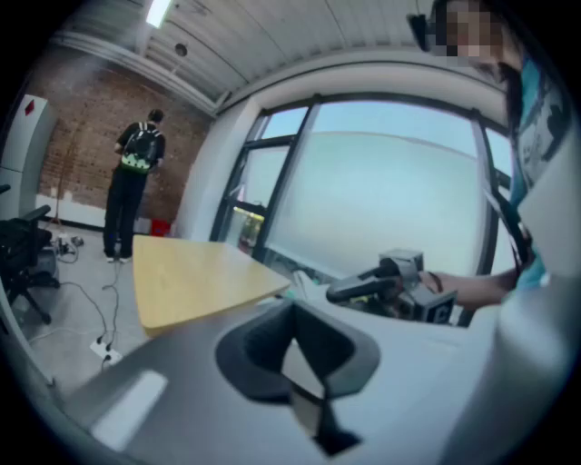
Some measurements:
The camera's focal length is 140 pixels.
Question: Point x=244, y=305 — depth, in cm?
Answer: 40.8 cm

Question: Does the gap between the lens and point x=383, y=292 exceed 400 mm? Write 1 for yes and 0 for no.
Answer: 0

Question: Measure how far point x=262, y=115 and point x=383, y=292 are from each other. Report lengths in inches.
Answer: 98.2 in

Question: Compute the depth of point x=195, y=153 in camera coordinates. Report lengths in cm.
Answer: 207.8 cm

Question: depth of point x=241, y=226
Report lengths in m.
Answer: 1.727 m

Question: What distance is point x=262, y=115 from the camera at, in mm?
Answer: 1704 mm

